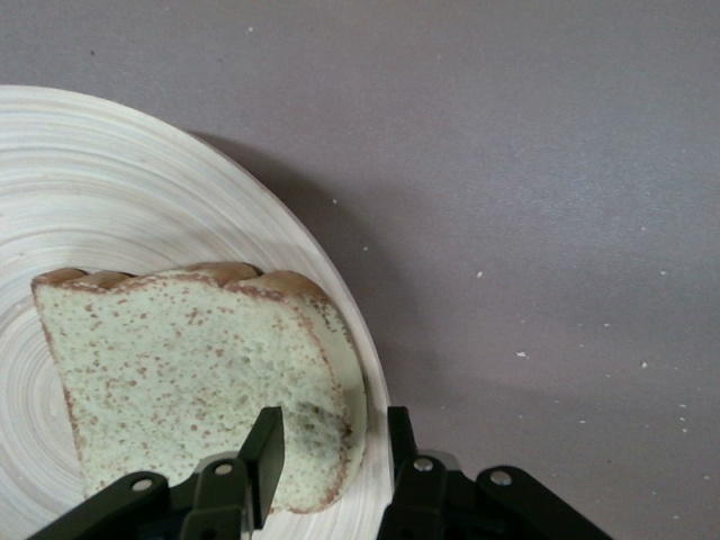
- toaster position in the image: no toaster in view
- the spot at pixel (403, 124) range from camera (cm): 19.3
